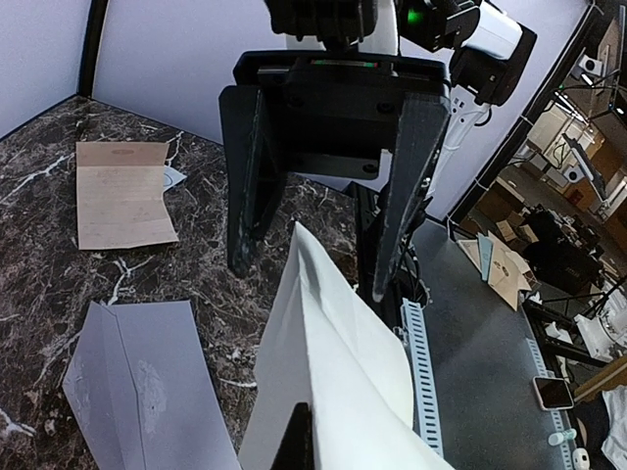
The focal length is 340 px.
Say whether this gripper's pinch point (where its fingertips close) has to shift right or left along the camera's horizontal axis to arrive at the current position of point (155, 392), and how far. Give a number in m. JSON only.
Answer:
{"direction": "left", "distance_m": 0.155}

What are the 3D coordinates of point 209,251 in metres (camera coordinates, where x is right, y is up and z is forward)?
(-0.137, -0.021, 0.468)

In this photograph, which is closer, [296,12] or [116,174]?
[296,12]

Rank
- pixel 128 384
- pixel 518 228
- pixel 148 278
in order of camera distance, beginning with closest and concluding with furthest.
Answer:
pixel 128 384
pixel 148 278
pixel 518 228

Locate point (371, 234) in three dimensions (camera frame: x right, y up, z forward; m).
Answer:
(0.127, 0.004, 0.635)

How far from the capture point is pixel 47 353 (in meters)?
0.26

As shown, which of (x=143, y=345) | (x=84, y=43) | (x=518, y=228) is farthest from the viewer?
(x=518, y=228)

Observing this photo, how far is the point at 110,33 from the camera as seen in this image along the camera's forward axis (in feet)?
1.97

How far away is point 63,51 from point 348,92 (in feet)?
2.47

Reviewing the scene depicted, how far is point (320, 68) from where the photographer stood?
0.14 m

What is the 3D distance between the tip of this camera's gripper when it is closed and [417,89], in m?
0.13

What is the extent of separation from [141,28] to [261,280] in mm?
626

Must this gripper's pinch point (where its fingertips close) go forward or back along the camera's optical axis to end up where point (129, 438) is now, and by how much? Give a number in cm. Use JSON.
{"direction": "back", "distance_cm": 2.5}

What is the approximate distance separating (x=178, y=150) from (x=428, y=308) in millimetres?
561

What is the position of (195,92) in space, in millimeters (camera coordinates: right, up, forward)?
(-249, 326, 688)

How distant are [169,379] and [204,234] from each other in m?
0.23

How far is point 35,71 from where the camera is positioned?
0.47 meters

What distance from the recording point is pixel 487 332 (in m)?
0.59

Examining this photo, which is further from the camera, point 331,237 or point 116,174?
point 331,237

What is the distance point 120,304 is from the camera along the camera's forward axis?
0.35m

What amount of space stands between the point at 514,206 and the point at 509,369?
3.38 m

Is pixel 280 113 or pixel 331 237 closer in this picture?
pixel 280 113

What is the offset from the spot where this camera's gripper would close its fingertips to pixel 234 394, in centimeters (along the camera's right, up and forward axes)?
(-7.9, -11.7, 24.1)

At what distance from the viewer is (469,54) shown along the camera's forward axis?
386mm

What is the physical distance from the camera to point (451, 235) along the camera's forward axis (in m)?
0.82

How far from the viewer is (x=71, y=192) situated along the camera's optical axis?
0.43 m

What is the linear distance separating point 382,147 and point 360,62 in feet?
0.16
